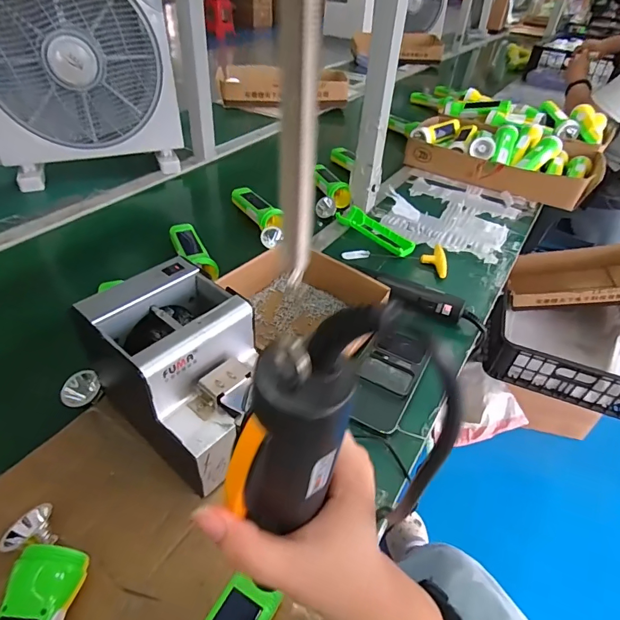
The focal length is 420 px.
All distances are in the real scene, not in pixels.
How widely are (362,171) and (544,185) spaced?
0.417 metres

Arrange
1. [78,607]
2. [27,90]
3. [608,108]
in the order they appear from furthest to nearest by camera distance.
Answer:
[608,108] → [27,90] → [78,607]

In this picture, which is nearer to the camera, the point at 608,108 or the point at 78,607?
the point at 78,607

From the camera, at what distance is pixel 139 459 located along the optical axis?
43.9 cm

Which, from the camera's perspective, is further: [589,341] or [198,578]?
[589,341]

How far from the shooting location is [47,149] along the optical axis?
0.880 metres

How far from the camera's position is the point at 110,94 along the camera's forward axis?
0.865 m

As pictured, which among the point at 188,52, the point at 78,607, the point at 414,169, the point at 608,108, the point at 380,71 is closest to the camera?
the point at 78,607

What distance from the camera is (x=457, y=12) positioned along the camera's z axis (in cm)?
209.3

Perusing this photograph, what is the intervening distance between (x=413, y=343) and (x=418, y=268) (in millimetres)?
170

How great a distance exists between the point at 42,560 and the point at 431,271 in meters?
0.628

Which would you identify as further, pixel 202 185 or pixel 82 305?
pixel 202 185

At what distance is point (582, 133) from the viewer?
3.288 feet

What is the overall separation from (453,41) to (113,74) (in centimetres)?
198.0

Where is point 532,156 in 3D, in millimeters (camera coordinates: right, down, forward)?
(510, -351, 959)

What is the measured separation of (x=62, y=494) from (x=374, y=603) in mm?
332

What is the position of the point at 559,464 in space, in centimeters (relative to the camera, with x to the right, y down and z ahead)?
(84.8, 52.6, 142.7)

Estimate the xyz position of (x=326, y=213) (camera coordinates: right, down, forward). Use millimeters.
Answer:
(34, -194, 847)

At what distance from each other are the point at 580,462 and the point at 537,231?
86.0 centimetres

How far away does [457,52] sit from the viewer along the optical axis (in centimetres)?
219.4

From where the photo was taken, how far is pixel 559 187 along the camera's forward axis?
898 mm

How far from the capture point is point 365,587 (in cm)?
21.3

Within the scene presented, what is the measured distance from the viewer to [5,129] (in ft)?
2.696
